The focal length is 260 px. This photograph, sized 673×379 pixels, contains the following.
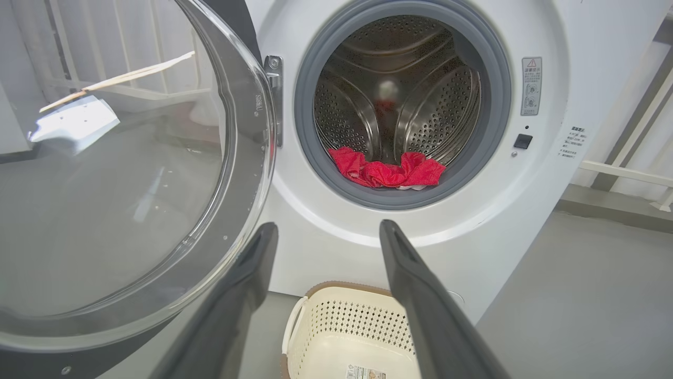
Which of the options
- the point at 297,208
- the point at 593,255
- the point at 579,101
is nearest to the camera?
the point at 579,101

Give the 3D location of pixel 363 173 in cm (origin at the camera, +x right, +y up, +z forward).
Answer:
(5.9, 6.1, 57.2)

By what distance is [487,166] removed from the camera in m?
0.45

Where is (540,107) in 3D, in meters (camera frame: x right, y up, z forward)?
(0.319, 0.147, 0.392)

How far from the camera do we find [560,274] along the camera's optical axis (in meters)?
0.89

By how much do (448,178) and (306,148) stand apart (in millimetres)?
276

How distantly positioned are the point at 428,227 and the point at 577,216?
128.3cm

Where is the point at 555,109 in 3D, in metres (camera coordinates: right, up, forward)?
(0.337, 0.141, 0.383)

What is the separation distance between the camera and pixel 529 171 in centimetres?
43.3

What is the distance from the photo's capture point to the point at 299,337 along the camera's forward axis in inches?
22.15

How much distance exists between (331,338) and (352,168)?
393mm

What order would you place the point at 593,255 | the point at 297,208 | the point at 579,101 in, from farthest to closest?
the point at 593,255 → the point at 297,208 → the point at 579,101

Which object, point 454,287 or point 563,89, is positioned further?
point 454,287

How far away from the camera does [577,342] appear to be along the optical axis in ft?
2.17

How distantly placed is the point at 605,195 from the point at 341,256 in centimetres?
167.4

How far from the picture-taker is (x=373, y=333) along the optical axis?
1.991 feet

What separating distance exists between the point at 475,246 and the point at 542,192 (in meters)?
0.15

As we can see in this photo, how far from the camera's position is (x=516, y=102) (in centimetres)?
39.7

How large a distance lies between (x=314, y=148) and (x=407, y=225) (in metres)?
0.25

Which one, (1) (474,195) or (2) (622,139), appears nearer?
(1) (474,195)

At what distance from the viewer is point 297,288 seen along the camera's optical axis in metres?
0.70

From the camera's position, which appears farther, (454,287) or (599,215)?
(599,215)

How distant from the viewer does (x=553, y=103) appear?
0.38 metres
